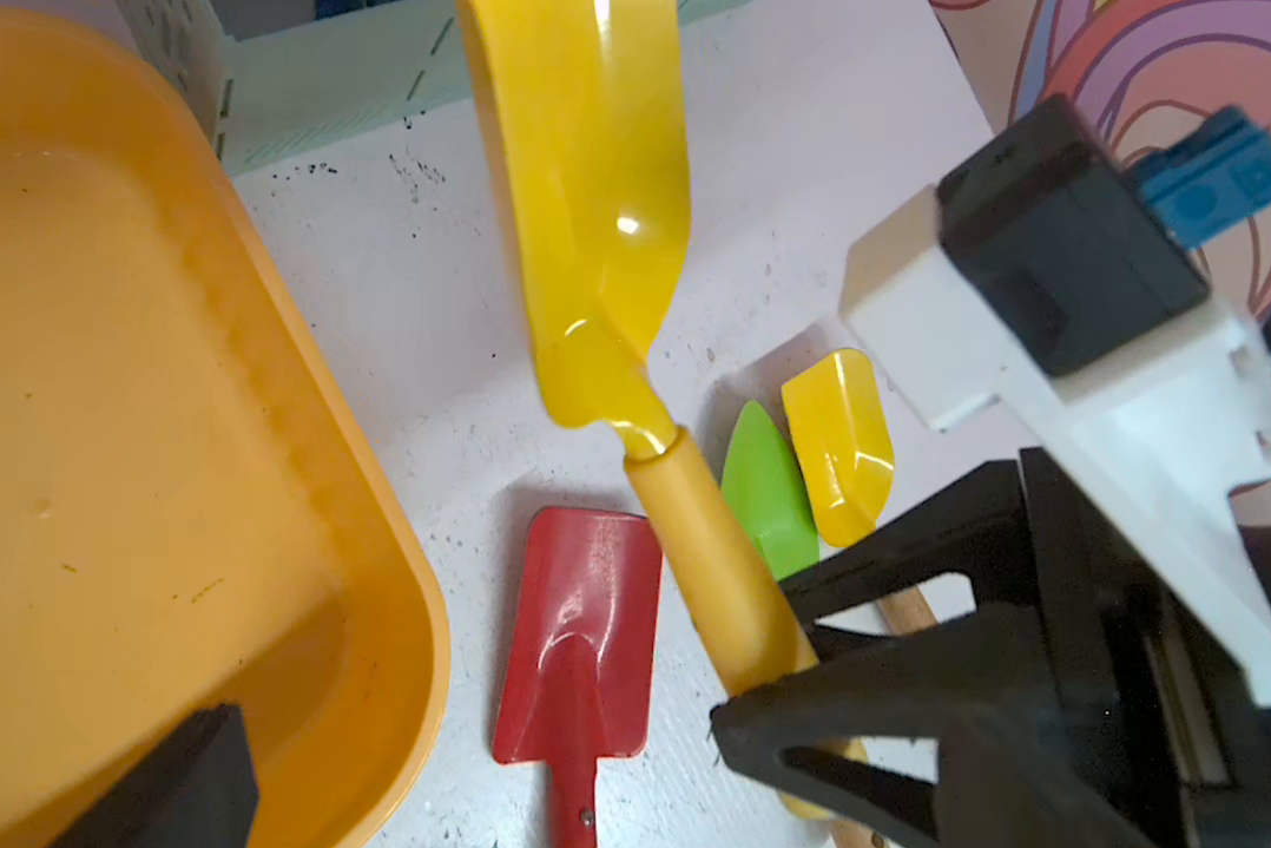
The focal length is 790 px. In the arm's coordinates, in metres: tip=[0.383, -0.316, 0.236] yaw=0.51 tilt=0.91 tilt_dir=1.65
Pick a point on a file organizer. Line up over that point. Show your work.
File organizer: pixel (335, 80)
Going straight down, the gripper lands at: (294, 654)
Gap right in the picture: about -0.016 m (as if seen from straight overhead; perspective puts the point's pixel right of the landing spot)
Gap up in the picture: about 0.177 m
Picture right, in the arm's axes = (cos(yaw), sin(yaw)) = (cos(0.51), sin(0.51)) = (0.873, 0.488)
Picture up, in the arm's axes = (-sin(yaw), cos(yaw)) = (-0.488, 0.873)
Move = gap right * picture right + gap up * picture up = -0.016 * (0.873, 0.488) + 0.177 * (-0.488, 0.873) = (-0.100, 0.147) m
Goal = tip + move = (0.383, -0.316) + (-0.100, 0.147) = (0.283, -0.169) m
Length of the move = sqrt((-0.100)^2 + 0.147^2) = 0.178 m
Lined up before the move (within 0.02 m)? 0.178 >= 0.02, so no
